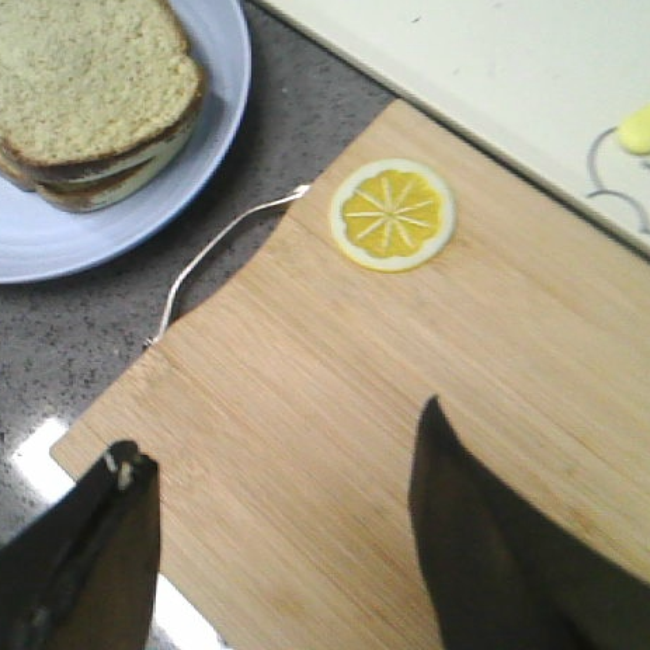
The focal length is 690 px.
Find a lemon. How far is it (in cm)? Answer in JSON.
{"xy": [393, 207], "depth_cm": 32.5}
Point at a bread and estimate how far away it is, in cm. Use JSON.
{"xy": [72, 68], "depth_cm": 32.7}
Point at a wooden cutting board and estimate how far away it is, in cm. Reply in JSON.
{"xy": [569, 358], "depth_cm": 29.7}
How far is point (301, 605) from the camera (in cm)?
27.2
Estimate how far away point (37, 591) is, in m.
0.071
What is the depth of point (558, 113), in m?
0.356
